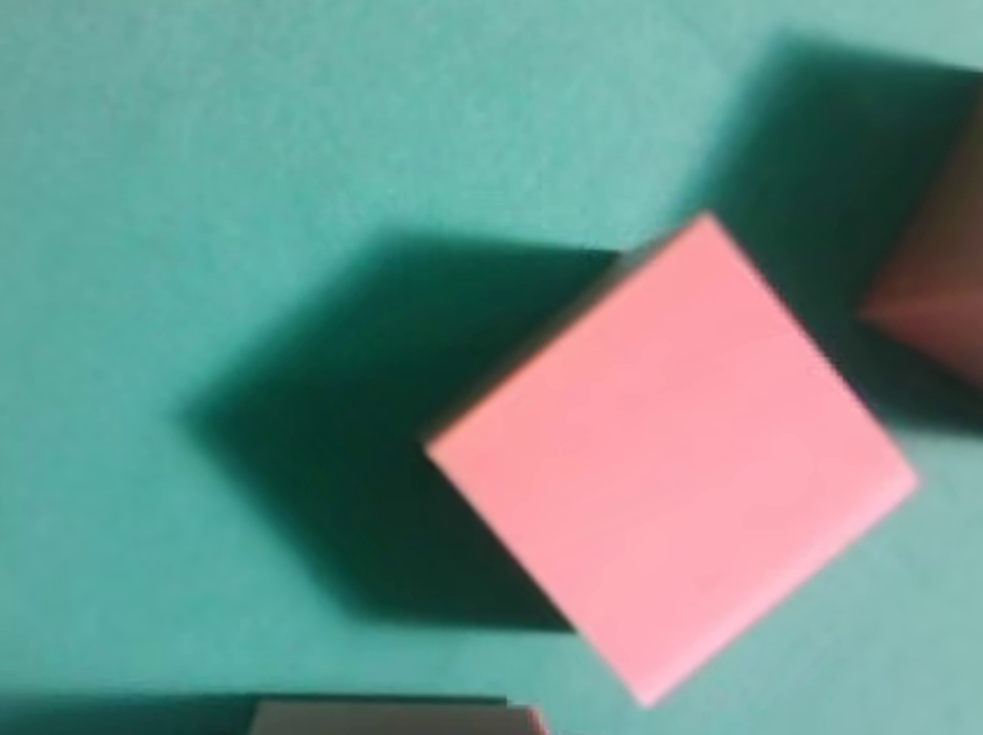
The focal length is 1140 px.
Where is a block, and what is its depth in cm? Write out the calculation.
Pixel: (671, 460)
Opposite edges: (531, 573), (811, 340)
Span in the image = sqrt((811 - 531)**2 + (573 - 340)**2) = 364 px
True span ~ 3.0 cm
Depth = focal length * true span / span in the image = 1140 * 3.0 / 364 = 9.4 cm
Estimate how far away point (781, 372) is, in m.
0.095
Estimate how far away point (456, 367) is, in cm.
12.5
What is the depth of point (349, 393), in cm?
12.5
